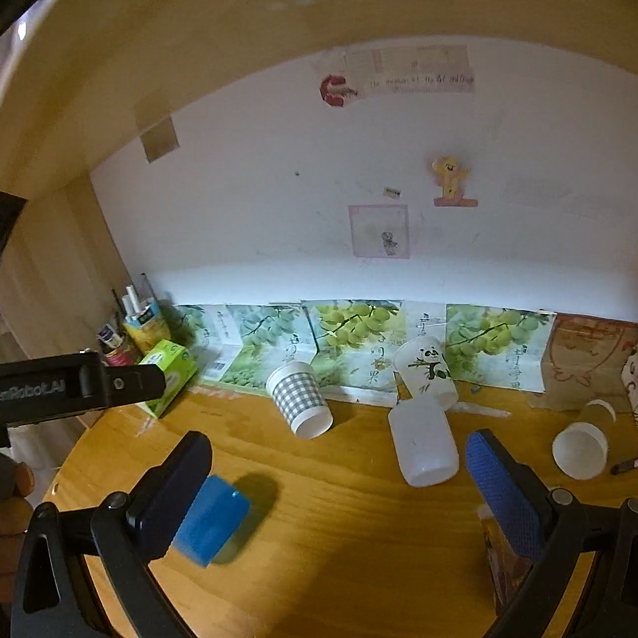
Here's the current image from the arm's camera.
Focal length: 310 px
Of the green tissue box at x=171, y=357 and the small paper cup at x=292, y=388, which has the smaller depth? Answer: Of the small paper cup at x=292, y=388 and the green tissue box at x=171, y=357, the one nearer the lens is the small paper cup.
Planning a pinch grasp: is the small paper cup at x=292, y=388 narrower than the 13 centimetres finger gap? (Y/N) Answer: Y
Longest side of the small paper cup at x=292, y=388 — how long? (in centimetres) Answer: At its longest, the small paper cup at x=292, y=388 measures roughly 9.9 centimetres.
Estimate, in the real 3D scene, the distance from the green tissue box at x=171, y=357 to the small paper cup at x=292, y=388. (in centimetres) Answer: The small paper cup at x=292, y=388 lies at a distance from the green tissue box at x=171, y=357 of about 25.3 centimetres.
